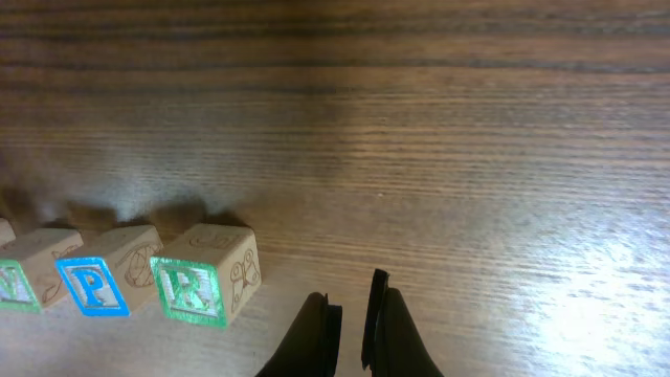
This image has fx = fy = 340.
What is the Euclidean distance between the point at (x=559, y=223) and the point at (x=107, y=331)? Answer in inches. ~9.8 in
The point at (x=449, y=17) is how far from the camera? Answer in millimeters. ~104 mm
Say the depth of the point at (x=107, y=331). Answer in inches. ~8.2 in
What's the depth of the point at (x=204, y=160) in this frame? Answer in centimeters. ~14.5 cm
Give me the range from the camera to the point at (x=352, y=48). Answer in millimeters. ~114 mm
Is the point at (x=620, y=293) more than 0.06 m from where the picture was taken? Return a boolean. True
